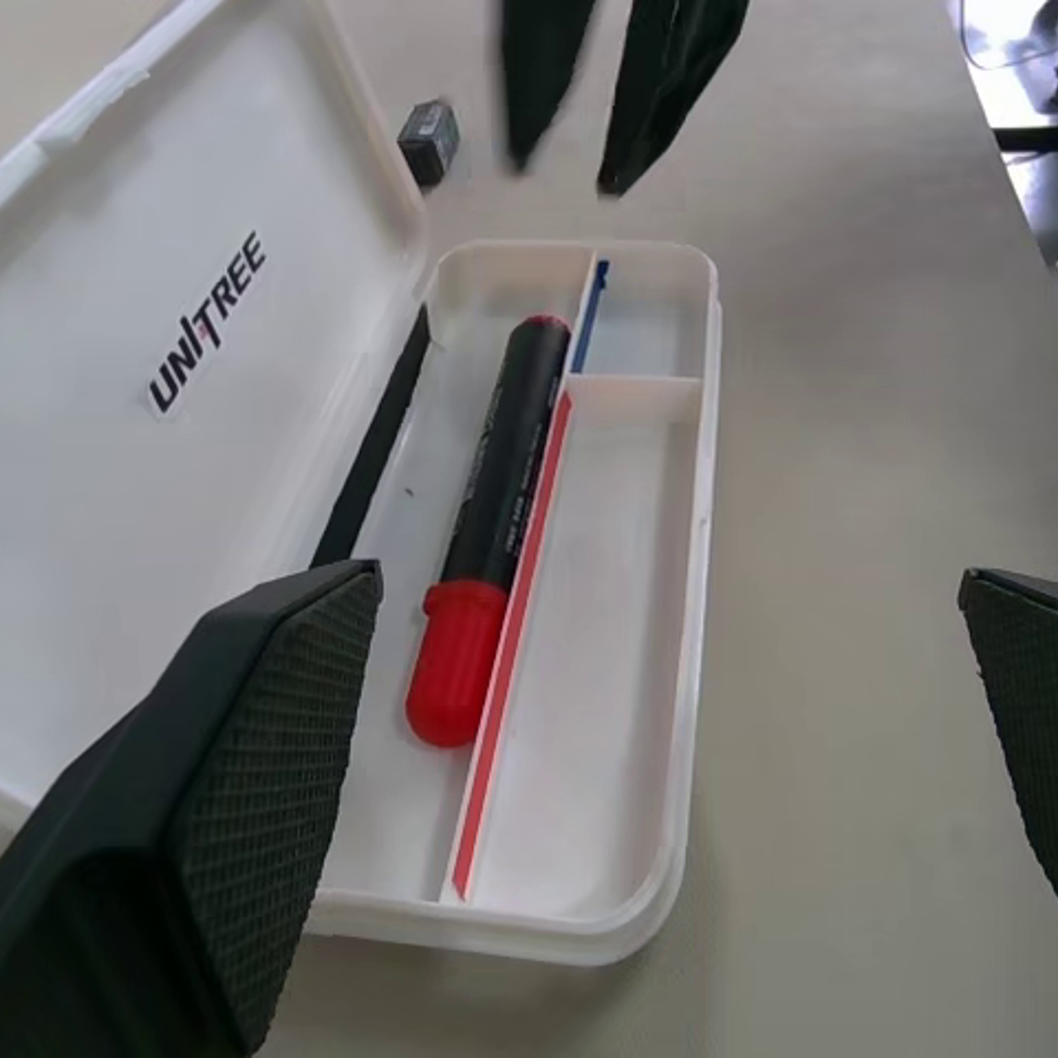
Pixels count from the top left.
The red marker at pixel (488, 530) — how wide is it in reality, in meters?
Around 0.016 meters across.
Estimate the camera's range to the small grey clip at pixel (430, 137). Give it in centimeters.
29.7 centimeters or so.
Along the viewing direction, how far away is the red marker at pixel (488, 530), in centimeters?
About 19.9 centimeters.
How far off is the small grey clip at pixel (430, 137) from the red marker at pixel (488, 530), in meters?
About 0.170 meters.
